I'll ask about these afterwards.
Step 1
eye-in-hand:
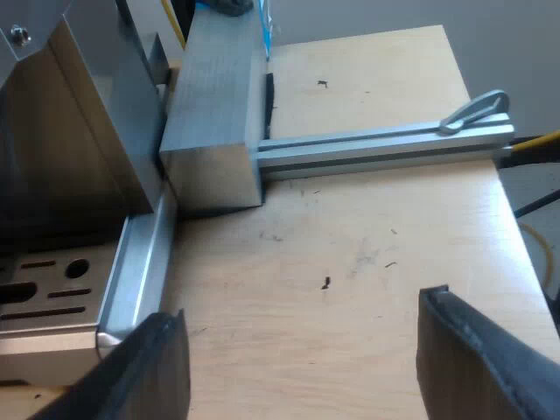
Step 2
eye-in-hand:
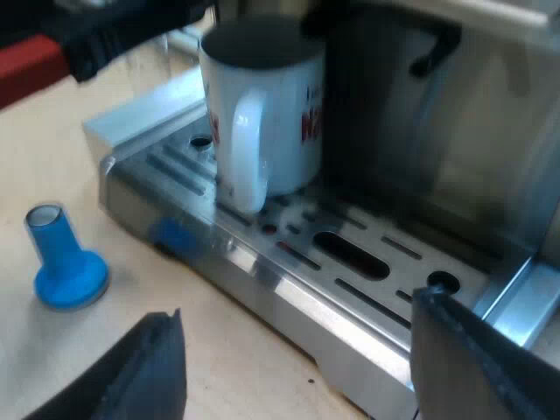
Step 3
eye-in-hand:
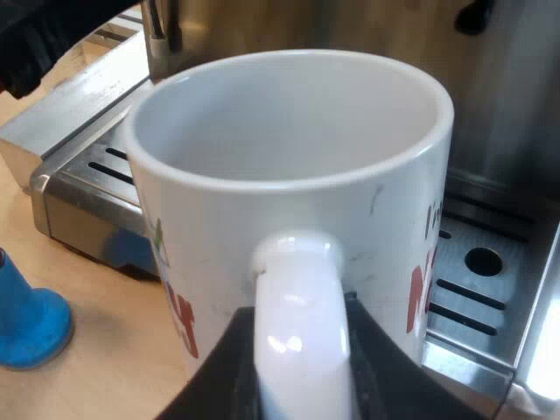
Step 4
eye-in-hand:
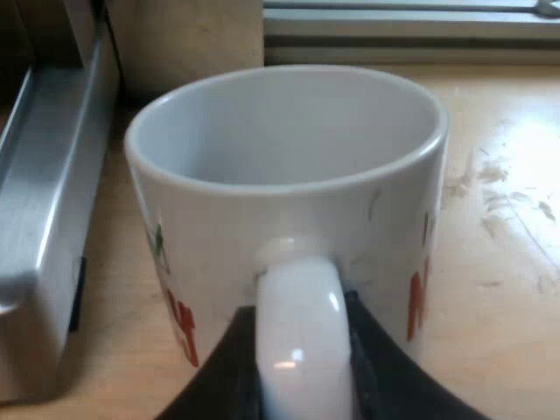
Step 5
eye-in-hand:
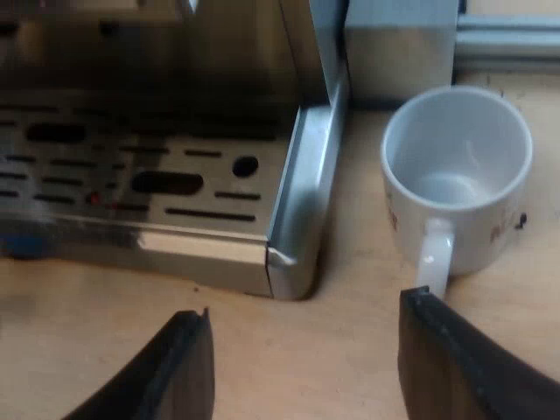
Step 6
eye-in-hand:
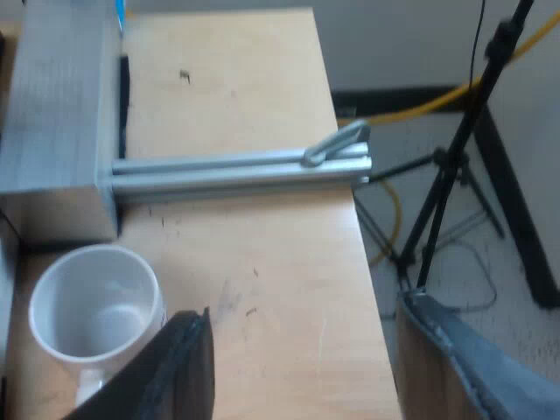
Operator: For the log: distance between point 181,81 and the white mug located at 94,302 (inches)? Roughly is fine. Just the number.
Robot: 11
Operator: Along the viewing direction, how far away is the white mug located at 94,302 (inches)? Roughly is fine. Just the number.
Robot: 16
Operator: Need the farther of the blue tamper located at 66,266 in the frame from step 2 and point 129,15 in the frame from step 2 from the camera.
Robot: blue tamper located at 66,266 in the frame from step 2
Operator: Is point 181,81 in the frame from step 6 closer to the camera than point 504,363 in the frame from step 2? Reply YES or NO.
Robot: NO.
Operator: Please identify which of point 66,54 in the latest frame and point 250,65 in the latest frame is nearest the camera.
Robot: point 66,54 in the latest frame
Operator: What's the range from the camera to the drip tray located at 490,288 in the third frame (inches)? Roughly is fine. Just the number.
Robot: 11
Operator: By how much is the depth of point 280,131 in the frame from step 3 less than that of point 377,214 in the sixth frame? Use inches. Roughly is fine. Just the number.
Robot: 50
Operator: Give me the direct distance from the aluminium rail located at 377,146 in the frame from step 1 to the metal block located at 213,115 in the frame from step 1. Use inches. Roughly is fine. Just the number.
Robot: 6
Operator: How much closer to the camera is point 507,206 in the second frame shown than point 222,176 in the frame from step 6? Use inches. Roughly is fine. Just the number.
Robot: 6
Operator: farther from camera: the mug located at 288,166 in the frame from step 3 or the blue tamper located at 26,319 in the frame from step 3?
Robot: blue tamper
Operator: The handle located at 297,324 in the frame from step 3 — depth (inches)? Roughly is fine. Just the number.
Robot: 4
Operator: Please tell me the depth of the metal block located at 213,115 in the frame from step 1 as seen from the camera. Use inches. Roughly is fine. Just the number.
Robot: 19
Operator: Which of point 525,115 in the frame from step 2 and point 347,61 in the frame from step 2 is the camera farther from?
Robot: point 347,61 in the frame from step 2
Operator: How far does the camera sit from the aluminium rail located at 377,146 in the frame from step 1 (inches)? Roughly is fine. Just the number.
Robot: 20
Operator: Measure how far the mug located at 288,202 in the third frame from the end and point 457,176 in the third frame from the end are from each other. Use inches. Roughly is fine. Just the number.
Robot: 8
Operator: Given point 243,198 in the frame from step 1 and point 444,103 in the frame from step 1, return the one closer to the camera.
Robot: point 243,198 in the frame from step 1
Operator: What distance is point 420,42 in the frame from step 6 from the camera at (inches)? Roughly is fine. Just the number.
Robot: 56
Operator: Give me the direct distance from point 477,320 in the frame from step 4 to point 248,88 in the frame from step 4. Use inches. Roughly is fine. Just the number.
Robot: 5
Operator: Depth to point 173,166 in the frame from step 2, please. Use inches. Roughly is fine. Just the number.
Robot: 16
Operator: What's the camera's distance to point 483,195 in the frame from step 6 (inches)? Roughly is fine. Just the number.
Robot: 49
